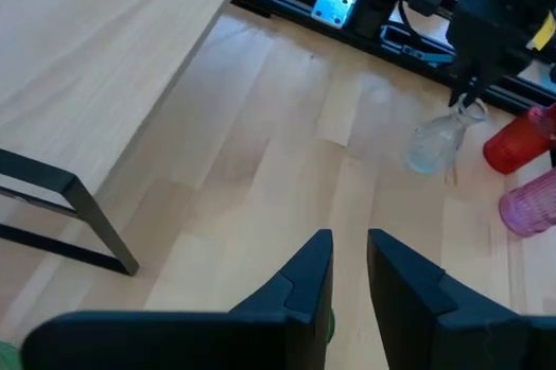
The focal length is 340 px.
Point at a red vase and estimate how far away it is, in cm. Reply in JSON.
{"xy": [520, 142], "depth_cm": 45.3}
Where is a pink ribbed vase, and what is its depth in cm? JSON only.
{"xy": [552, 195], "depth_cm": 40.0}
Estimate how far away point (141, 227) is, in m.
0.327
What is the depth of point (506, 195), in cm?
46.4
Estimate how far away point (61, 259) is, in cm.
29.7
